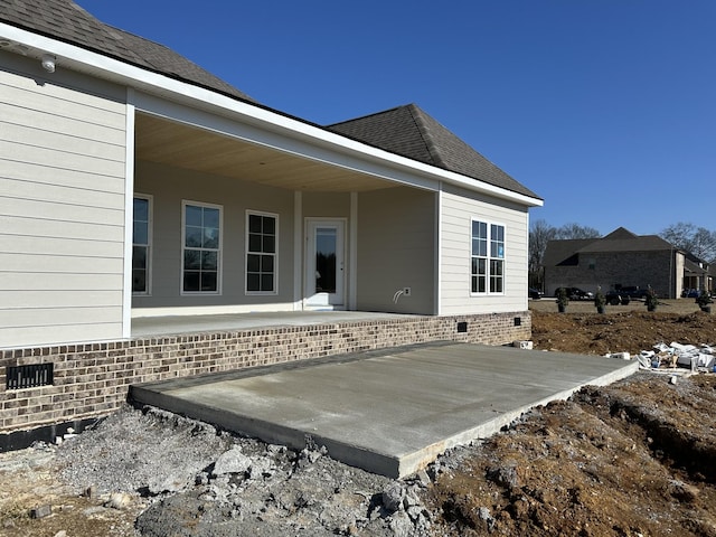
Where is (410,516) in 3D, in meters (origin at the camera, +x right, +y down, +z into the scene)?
(0.26, 1.25, 2.67)

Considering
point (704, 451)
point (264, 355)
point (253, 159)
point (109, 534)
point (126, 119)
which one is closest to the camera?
point (109, 534)

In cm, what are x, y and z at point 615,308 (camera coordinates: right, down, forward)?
(1424, 219, 2914)

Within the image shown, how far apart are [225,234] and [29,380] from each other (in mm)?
5207

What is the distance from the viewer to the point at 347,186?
10.0m

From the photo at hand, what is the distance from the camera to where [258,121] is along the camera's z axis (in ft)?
20.7

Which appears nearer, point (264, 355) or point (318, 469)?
point (318, 469)

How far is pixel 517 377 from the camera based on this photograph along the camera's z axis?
589 centimetres

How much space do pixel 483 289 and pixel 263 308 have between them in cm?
455

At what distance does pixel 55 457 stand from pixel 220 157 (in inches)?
190

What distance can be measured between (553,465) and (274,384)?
2.87m

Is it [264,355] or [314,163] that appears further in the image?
[314,163]

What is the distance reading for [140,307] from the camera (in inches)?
320

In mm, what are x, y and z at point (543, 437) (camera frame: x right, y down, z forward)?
(1331, 1218, 3793)

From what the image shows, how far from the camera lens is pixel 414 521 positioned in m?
2.64

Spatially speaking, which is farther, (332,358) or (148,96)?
(332,358)

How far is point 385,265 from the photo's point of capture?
10.3m

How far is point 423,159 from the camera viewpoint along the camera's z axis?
9.52 m

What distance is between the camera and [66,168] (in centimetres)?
462

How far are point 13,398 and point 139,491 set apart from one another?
5.65ft

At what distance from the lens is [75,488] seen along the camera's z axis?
3.36m

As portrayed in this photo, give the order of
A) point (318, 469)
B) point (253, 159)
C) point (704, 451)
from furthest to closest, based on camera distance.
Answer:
1. point (253, 159)
2. point (704, 451)
3. point (318, 469)

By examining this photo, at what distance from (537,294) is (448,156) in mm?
36705
